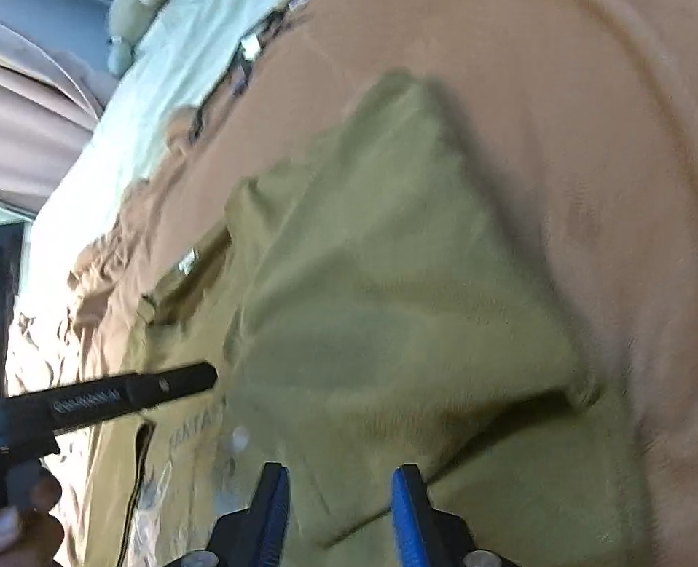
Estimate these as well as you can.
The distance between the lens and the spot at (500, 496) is 134 mm.
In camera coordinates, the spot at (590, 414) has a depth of 129 mm.
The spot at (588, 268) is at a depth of 158 mm.
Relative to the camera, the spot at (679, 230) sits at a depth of 135 mm.
